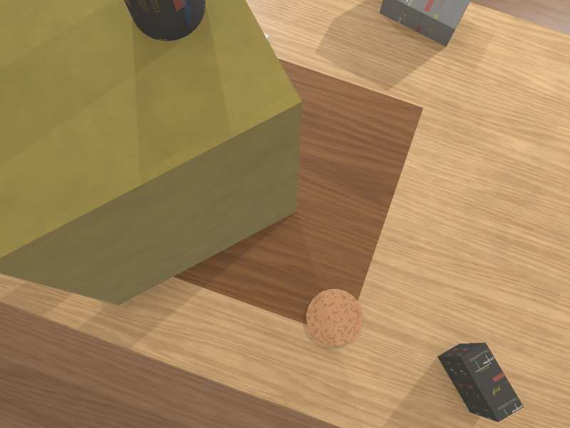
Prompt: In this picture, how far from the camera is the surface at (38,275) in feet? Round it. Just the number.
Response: 3

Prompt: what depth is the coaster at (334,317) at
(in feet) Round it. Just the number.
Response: 4

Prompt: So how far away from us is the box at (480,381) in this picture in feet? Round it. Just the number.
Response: 4

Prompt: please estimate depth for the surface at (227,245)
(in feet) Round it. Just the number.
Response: 4

